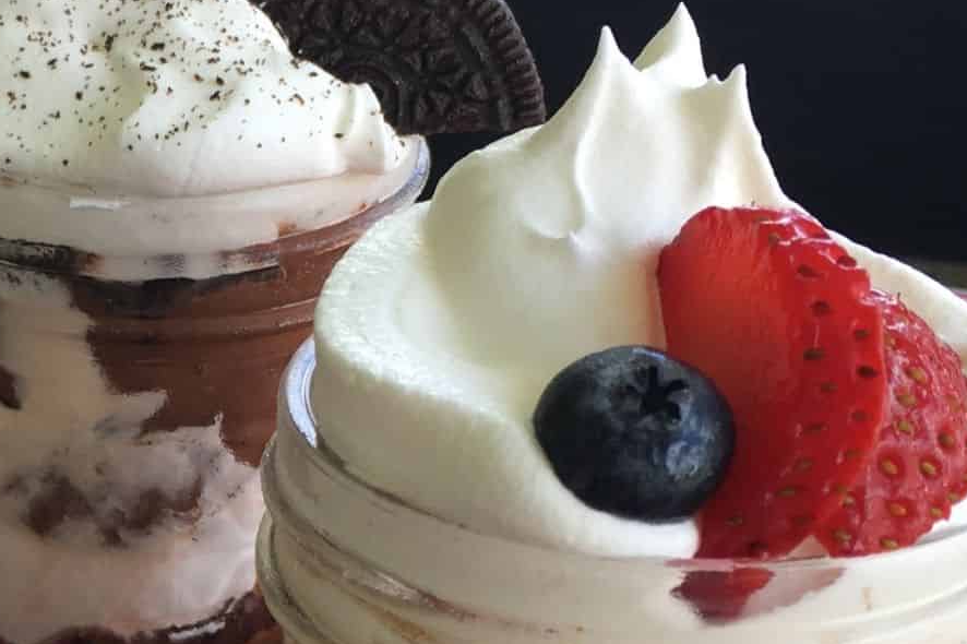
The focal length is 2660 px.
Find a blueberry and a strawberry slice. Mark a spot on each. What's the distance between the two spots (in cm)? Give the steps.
Blueberry: pixel (636, 432), depth ≈ 25.0 cm
Strawberry slice: pixel (814, 389), depth ≈ 25.4 cm
Difference across the image ≈ 1.8 cm
Depth difference = 25.4 − 25.0 = 0.4 cm
Straight-line distance = √(difference across the image² + depth difference²) = √(1.8² + 0.4²) = 1.8 cm
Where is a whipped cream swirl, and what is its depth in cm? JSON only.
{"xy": [573, 296], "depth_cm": 27.4}
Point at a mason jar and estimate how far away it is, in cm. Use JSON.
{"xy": [105, 465], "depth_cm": 35.6}
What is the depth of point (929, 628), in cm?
26.2
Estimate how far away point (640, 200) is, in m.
0.282
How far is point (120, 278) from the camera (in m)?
0.342
